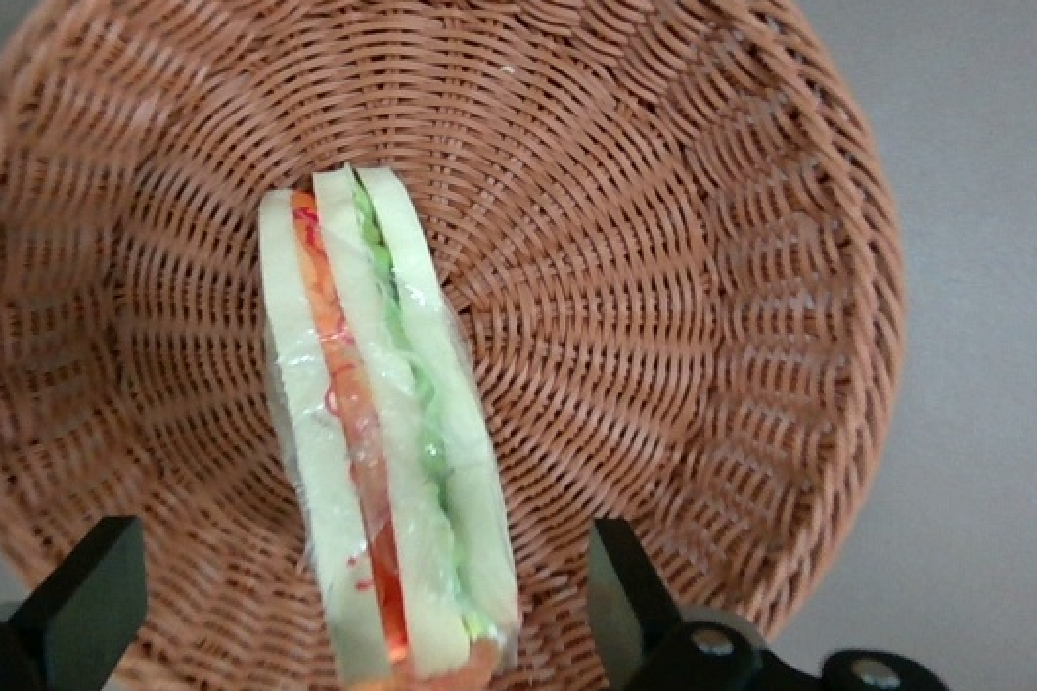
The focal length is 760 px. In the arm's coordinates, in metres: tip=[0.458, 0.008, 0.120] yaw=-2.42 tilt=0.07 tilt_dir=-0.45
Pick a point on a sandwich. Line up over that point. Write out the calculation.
Sandwich: pixel (384, 455)
Where the gripper would land: (379, 498)
Gap right in the picture ≈ 0.000 m
Gap up in the picture ≈ 0.008 m
Picture right, in the arm's axes = (cos(yaw), sin(yaw)) = (cos(-2.42), sin(-2.42)) = (-0.751, -0.661)
Picture up, in the arm's axes = (-sin(yaw), cos(yaw)) = (0.661, -0.751)
Move = gap right × picture right + gap up × picture up = 0.000 × (-0.751, -0.661) + 0.008 × (0.661, -0.751) = (0.005, -0.006) m
Goal = tip + move = (0.458, 0.008) + (0.005, -0.006) = (0.463, 0.002) m
Distance to move = √(0.005² + (-0.006)²) = 0.008 m
Lined up to begin with (within 0.02 m)? 0.008 < 0.02, so yes
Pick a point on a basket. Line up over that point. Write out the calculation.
Basket: pixel (677, 200)
Where the gripper would land: (379, 498)
Gap right in the picture ≈ 0.096 m
Gap up in the picture ≈ 0.071 m
Picture right, in the arm's axes = (cos(yaw), sin(yaw)) = (cos(-2.42), sin(-2.42)) = (-0.751, -0.661)
Picture up, in the arm's axes = (-sin(yaw), cos(yaw)) = (0.661, -0.751)
Move = gap right × picture right + gap up × picture up = 0.096 × (-0.751, -0.661) + 0.071 × (0.661, -0.751) = (-0.025, -0.117) m
Goal = tip + move = (0.458, 0.008) + (-0.025, -0.117) = (0.433, -0.109) m
Distance to move = √((-0.025)² + (-0.117)²) = 0.120 m
Lined up to begin with (within 0.02 m)? 0.120 ≥ 0.02, so no
